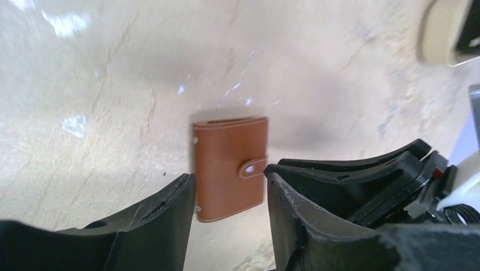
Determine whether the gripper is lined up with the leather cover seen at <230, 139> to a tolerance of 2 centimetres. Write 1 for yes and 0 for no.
0

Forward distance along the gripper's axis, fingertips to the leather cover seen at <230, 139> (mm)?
73 millimetres

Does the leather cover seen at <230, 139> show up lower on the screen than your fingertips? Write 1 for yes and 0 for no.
0

